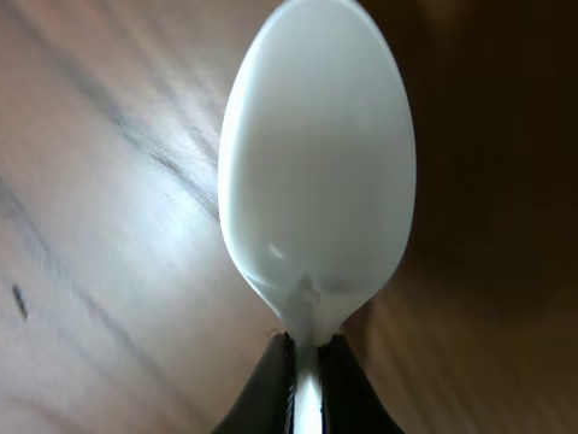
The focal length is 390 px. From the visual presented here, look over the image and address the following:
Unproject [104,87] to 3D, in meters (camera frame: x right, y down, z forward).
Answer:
(-0.048, -0.034, 0.104)

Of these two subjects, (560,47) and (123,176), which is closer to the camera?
(560,47)

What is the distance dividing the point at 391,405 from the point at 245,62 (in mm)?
137

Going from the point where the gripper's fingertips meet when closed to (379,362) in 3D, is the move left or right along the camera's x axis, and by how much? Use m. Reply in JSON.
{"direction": "right", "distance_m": 0.031}

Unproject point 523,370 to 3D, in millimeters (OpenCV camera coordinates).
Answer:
(87, 57, 140)

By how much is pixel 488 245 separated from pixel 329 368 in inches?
2.81

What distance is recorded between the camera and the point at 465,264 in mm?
120

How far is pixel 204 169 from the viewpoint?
0.11 m

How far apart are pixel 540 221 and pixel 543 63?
45mm

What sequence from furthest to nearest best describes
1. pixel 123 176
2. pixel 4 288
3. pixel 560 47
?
pixel 4 288 → pixel 123 176 → pixel 560 47

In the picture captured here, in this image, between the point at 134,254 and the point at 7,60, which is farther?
the point at 134,254

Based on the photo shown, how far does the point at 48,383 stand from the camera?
6.29 inches

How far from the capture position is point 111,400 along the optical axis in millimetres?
162

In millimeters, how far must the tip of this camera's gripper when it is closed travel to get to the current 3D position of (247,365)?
60

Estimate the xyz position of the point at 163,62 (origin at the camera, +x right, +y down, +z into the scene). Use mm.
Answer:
(-32, -39, 100)

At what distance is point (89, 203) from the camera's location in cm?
12.0

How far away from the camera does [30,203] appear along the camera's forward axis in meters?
0.12

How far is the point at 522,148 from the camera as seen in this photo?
0.10m

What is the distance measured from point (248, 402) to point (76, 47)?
94 millimetres

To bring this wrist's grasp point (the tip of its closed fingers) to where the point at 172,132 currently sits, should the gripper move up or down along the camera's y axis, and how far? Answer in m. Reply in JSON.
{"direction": "up", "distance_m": 0.057}

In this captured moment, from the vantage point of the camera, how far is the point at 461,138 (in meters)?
0.10

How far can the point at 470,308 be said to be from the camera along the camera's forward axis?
0.420 ft

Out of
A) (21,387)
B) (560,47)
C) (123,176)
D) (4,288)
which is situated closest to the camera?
(560,47)

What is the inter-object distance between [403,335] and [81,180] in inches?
4.55

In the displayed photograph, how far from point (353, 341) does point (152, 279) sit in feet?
0.24

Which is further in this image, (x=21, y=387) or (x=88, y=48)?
(x=21, y=387)

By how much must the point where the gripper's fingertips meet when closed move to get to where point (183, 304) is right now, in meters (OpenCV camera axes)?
(-0.039, -0.004, 0.041)
